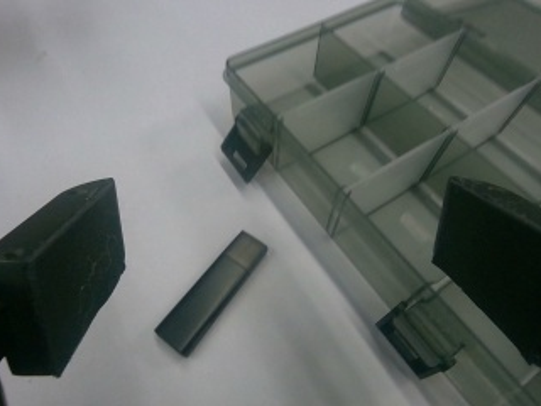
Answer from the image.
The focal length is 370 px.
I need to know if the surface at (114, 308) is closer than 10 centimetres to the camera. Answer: no
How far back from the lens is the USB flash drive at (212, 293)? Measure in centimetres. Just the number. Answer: 15.9
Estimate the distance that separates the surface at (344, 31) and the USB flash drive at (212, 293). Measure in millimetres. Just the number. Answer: 167
